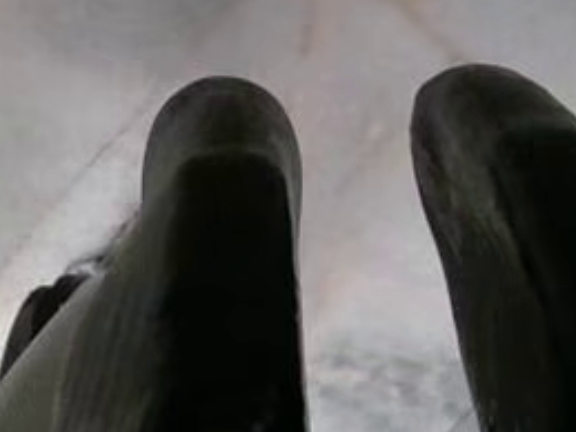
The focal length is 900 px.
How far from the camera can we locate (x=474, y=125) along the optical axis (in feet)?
0.275

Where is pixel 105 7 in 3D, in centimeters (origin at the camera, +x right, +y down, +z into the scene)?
(-13.0, -14.7, 61.9)

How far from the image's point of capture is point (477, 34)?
0.646 metres

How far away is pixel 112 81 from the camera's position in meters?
0.623

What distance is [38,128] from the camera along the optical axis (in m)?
0.622

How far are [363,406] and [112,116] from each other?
273 mm

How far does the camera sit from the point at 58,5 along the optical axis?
616mm

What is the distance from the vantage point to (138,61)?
0.624 meters

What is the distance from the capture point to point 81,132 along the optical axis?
62.4cm

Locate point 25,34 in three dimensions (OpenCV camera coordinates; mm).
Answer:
(-186, -128, 616)

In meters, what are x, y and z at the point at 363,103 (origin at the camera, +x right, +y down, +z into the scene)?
(0.054, -0.081, 0.642)

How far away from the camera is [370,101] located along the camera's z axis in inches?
25.30

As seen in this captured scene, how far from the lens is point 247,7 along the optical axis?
0.628 metres

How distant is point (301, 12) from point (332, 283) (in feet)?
0.642
